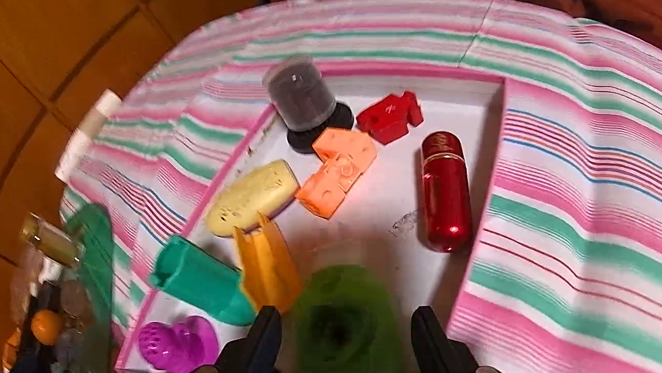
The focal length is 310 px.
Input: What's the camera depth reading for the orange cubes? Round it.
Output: Close to 20 cm.
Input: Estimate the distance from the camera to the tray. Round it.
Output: Somewhere near 20 cm.
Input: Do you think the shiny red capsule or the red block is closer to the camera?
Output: That's the shiny red capsule.
